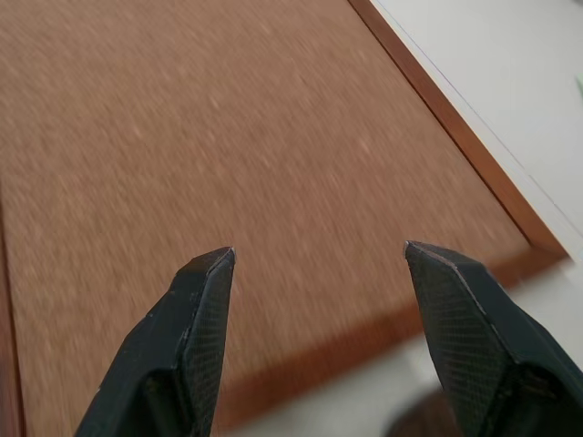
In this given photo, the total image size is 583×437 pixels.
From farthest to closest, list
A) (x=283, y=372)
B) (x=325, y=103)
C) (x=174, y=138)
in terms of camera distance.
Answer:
(x=325, y=103)
(x=174, y=138)
(x=283, y=372)

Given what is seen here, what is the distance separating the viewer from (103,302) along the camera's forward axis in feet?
0.497

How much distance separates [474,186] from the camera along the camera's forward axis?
225 mm

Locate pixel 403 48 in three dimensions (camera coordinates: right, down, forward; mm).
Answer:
(90, -132, 276)

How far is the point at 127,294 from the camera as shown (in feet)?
0.509

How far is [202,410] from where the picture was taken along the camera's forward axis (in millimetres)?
70

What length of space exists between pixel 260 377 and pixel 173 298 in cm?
9.3

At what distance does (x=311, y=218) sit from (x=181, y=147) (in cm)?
8.1

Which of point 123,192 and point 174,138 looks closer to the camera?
point 123,192

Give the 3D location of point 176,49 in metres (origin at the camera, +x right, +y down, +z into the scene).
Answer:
(-0.072, -0.111, 0.233)

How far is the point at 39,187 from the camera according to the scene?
0.564 ft

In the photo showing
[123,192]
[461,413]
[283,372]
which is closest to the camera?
[461,413]

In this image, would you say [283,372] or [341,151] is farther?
[341,151]

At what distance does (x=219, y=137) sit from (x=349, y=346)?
0.131 metres

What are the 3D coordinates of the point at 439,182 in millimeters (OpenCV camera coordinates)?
(94, -23, 221)

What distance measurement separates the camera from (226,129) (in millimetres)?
209

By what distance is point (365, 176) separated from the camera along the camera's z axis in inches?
8.32

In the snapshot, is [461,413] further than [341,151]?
No

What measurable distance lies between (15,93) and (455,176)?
0.262m

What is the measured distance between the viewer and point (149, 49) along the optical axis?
0.230 metres

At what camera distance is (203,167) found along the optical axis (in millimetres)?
194

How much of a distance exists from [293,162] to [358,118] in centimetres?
6.0

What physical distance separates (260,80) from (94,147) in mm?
109
